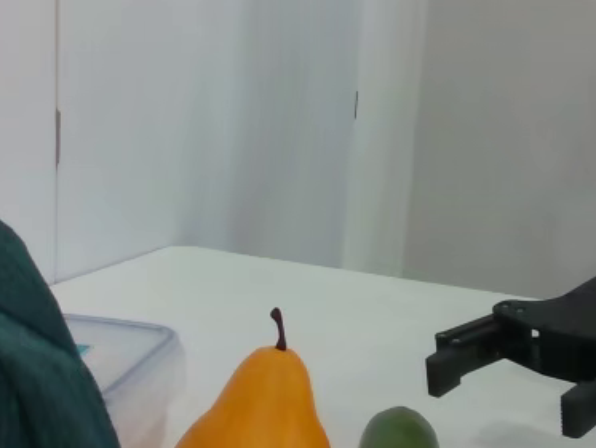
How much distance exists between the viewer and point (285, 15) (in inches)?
45.29

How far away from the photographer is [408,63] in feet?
5.19

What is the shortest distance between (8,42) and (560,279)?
114.6 cm

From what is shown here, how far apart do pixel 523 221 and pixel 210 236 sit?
0.75 m

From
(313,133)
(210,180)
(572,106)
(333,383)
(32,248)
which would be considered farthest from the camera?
(572,106)

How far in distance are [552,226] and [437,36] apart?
371mm

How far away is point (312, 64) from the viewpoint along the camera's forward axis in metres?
1.24

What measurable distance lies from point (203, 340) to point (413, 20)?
100.8 cm

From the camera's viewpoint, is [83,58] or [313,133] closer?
[83,58]

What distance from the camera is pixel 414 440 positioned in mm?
435

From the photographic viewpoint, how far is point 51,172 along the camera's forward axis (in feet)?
2.61

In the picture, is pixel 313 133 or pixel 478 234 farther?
pixel 478 234

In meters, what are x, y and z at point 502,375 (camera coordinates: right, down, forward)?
(0.136, 0.101, 0.644)

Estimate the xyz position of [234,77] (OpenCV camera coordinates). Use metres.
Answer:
(-0.069, -0.158, 1.058)

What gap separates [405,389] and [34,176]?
351 millimetres

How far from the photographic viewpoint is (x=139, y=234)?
935 millimetres

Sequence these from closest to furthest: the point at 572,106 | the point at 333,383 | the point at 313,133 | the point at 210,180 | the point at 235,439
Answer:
the point at 235,439 < the point at 333,383 < the point at 210,180 < the point at 313,133 < the point at 572,106

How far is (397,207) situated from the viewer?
1658 mm

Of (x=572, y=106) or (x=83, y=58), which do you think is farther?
(x=572, y=106)

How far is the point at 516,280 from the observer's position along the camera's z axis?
1661 mm

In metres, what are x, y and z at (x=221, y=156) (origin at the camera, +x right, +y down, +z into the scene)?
(-0.083, -0.074, 1.060)

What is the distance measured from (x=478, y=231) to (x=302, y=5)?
627mm

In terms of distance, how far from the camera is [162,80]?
3.042ft
